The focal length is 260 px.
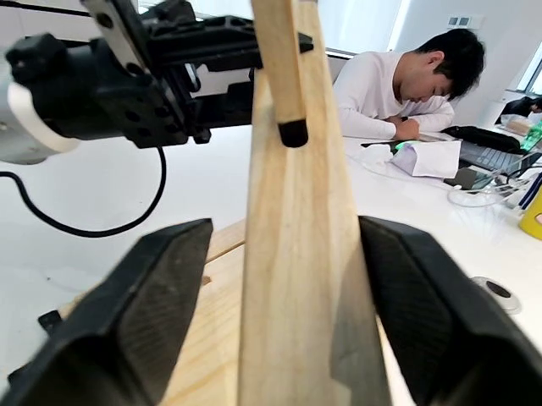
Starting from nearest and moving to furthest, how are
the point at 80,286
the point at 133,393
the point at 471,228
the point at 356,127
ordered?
the point at 133,393 → the point at 80,286 → the point at 471,228 → the point at 356,127

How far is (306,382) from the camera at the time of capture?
67 millimetres

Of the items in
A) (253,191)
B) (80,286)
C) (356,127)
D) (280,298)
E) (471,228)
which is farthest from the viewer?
(356,127)

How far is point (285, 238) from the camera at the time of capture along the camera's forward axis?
0.089m

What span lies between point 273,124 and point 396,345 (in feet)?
0.316

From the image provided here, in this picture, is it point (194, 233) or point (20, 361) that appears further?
point (20, 361)

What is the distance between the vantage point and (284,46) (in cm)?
8.5

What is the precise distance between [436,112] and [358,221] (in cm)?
131.8

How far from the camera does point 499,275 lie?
35.8 centimetres

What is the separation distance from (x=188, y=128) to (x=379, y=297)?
0.537ft

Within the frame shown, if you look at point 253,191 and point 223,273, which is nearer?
point 253,191

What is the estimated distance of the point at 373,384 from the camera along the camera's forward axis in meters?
0.066

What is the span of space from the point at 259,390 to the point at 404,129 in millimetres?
1044

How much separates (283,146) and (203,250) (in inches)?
2.17

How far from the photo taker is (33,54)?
14.8 centimetres

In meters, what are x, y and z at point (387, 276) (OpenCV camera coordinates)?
(0.032, 0.018, 0.074)

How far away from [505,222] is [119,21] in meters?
0.666

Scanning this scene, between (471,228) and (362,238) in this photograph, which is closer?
(362,238)

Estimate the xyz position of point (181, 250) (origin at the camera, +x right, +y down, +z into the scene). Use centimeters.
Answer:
(-2.8, 1.1, 7.6)

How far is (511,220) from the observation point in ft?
1.719

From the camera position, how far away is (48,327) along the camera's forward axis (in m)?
0.210

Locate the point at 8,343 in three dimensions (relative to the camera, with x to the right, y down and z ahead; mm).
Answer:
(-210, 101, 197)

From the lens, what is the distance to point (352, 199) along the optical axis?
98 millimetres
